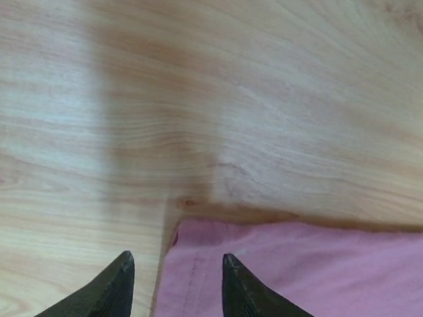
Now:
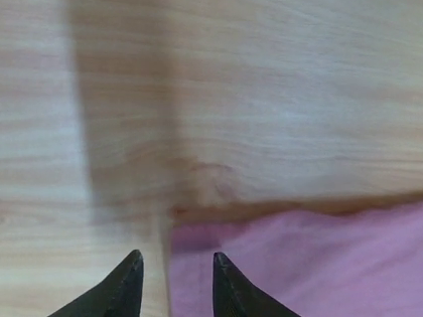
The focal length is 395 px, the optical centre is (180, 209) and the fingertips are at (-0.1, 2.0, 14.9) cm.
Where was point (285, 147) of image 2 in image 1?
[296, 161]
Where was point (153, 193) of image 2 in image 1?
[166, 181]
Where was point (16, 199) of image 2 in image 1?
[35, 163]
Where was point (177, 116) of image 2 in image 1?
[203, 112]
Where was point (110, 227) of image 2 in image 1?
[119, 207]
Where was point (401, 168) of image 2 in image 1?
[389, 200]
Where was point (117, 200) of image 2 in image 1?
[131, 182]
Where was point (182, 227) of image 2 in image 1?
[189, 219]
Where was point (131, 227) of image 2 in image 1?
[139, 211]
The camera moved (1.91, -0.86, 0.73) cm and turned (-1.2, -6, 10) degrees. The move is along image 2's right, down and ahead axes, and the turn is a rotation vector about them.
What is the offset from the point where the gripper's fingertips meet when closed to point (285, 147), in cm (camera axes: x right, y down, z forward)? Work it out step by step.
Match in image 1: (296, 161)
Lens distortion: small
With the camera's turn undone = (296, 161) rotated by (1.2, 6, -10) degrees = (331, 127)
Shift in x = 331 − 285 = 46 px
Pixels from centre = 331 − 180 = 151 px
Depth = (focal length × move right − pixels from centre × move ahead) / shift = (395 × 1.91 − 151 × 0.73) / 46 = (754.45 − 110.23) / 46 = 644.22 / 46 = 14.0 cm
Right of the camera = (x − centre x) × depth / focal length = (285 − 180) × 14.0 / 395 = 3.7 cm
Down from the camera = (y − centre y) × depth / focal length = (147 − 209) × 14.0 / 395 = -2.2 cm
Offset = (right, down, depth) − fingertips = (3.7, -2.2, 14.0) − (-0.1, 2.0, 14.9) = (3.8, -4.2, -0.9) cm
If I closed now, would that point be between the fingertips? no
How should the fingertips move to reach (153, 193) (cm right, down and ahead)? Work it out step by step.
Match in image 1: (166, 181)
Lens distortion: small
With the camera's turn undone = (166, 181) rotated by (1.2, 6, -10) degrees = (202, 172)
Shift in x = 202 − 153 = 49 px
Pixels from centre = 202 − 180 = 22 px
Depth = (focal length × move right − pixels from centre × move ahead) / shift = (395 × 1.91 − 22 × 0.73) / 49 = (754.45 − 16.06) / 49 = 738.39 / 49 = 15.1 cm
Right of the camera = (x − centre x) × depth / focal length = (153 − 180) × 15.1 / 395 = -1.0 cm
Down from the camera = (y − centre y) × depth / focal length = (193 − 209) × 15.1 / 395 = -0.6 cm
Offset = (right, down, depth) − fingertips = (-1.0, -0.6, 15.1) − (-0.1, 2.0, 14.9) = (-0.9, -2.6, 0.2) cm
If I closed now, would that point be between the fingertips? no
